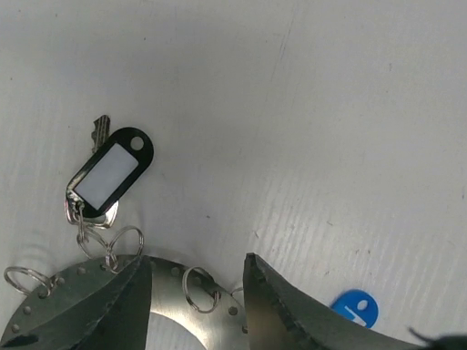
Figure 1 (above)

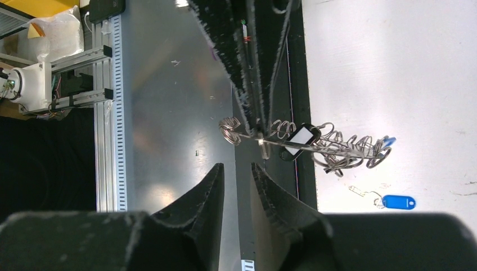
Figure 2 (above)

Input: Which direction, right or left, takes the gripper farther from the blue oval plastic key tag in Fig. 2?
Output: Left.
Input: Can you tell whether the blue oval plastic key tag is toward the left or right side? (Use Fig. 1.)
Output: Right.
